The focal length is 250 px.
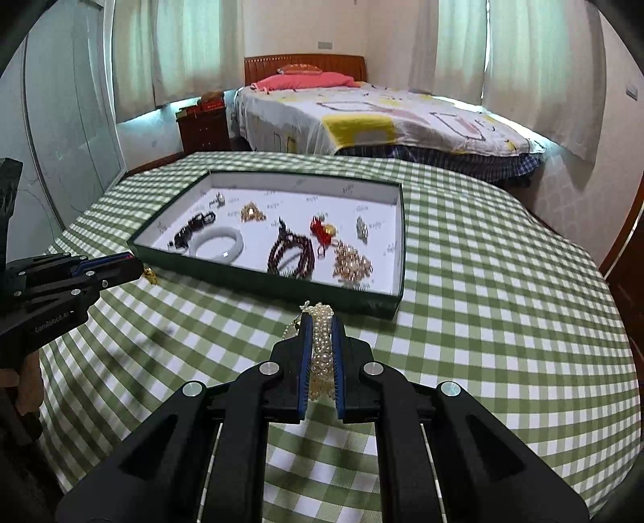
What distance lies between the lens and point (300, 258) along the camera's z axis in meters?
0.259

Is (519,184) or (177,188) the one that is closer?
(177,188)

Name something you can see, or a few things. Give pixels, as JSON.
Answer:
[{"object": "pearl necklace", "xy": [322, 342]}]

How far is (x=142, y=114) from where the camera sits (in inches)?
62.46

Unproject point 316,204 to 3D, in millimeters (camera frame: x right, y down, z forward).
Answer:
(-9, -78, 352)

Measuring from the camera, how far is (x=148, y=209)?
37.6 cm

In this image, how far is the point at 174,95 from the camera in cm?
164.4

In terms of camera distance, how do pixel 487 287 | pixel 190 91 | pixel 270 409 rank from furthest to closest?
pixel 190 91, pixel 487 287, pixel 270 409

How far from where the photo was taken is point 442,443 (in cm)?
4.8

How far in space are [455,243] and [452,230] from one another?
30 millimetres

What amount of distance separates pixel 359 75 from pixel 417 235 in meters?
2.877

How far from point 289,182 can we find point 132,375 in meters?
0.335

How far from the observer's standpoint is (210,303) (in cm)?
22.5

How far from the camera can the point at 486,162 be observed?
840 mm

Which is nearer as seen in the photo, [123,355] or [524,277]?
[123,355]

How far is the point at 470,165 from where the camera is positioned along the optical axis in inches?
32.44

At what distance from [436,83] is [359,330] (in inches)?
81.45

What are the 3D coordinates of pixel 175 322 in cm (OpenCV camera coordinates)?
(-14.4, 6.1, 20.7)
